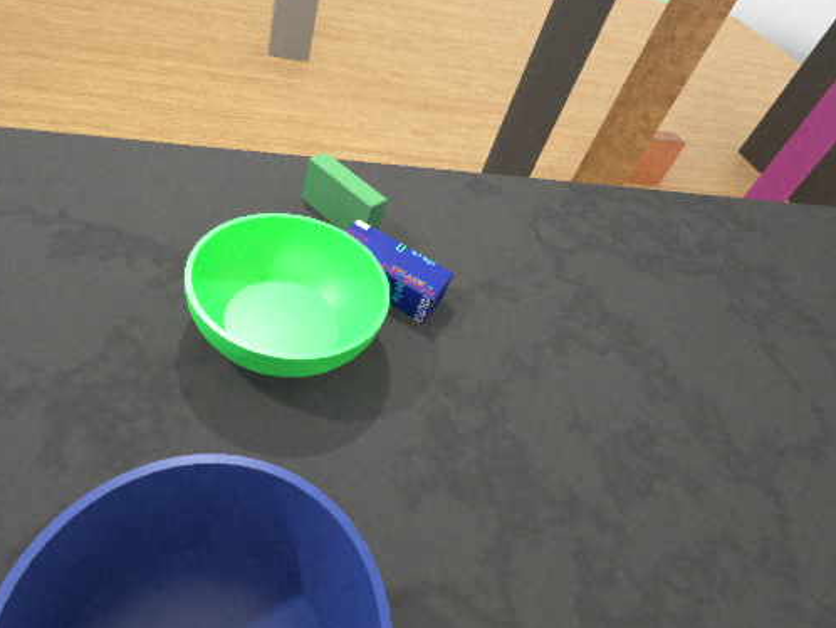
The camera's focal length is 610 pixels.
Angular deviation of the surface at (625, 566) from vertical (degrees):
90
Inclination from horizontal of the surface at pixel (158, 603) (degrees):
0
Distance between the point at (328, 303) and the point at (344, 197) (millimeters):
88
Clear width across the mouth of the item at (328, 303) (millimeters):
111
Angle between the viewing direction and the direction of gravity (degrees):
46
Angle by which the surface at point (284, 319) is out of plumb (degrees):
90
